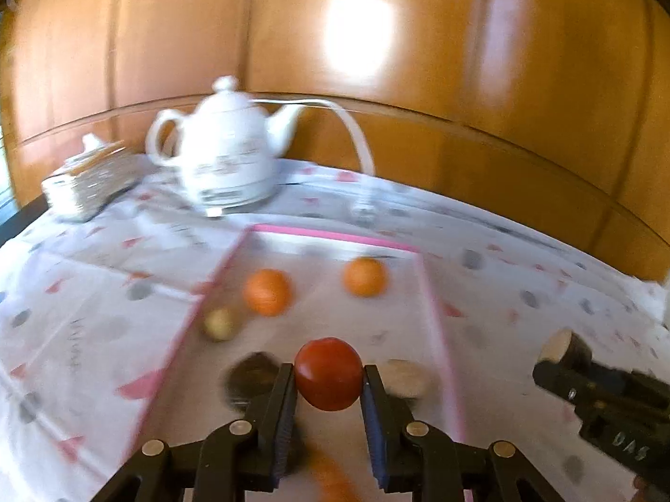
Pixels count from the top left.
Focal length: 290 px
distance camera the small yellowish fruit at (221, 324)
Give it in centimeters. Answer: 20.6
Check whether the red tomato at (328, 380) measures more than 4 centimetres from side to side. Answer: Nope
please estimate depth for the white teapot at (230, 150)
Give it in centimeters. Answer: 32.7
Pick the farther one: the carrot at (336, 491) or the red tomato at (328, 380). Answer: carrot
